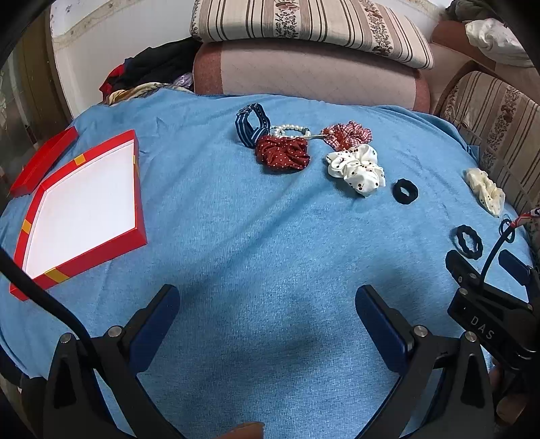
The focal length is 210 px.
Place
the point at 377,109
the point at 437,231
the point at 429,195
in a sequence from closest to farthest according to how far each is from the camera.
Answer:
the point at 437,231, the point at 429,195, the point at 377,109

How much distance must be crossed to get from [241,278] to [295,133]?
0.276 m

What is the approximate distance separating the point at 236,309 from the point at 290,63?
595 mm

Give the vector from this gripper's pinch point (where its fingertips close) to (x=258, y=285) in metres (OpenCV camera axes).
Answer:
(-0.009, 0.016, 0.045)

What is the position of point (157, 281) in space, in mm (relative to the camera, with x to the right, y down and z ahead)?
(-106, 52, 173)

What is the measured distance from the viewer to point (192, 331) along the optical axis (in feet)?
0.485

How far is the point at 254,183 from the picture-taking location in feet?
0.838

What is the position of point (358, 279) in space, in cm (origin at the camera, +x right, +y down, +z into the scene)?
(8.6, 5.0, 18.0)

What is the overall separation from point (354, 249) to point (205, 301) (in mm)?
153

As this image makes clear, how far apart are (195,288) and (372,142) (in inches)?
14.79

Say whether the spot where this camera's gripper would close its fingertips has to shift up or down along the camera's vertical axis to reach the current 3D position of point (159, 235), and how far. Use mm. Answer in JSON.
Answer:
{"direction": "up", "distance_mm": 25}

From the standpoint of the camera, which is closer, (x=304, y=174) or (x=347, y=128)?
(x=304, y=174)

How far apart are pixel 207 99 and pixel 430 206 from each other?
1.827 feet

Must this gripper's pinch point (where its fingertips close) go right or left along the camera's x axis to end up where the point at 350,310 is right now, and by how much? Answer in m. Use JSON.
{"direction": "right", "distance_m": 0.072}

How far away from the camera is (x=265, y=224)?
0.684 feet

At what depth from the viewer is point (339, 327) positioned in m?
0.153

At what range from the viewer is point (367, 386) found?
0.118 meters

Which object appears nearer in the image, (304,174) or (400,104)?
(304,174)

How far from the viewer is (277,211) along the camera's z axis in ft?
0.708

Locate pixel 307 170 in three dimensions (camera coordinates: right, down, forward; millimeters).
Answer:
(50, -72, 254)

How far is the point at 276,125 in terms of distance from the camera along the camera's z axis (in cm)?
35.4

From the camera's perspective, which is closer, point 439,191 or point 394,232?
point 394,232

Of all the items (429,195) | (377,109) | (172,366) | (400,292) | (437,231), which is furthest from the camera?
(377,109)

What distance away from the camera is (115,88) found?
1.577 ft

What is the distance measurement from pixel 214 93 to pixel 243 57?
13.8 centimetres

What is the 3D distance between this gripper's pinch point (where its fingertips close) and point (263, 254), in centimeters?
6.5

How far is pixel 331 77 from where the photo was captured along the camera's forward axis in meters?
0.460
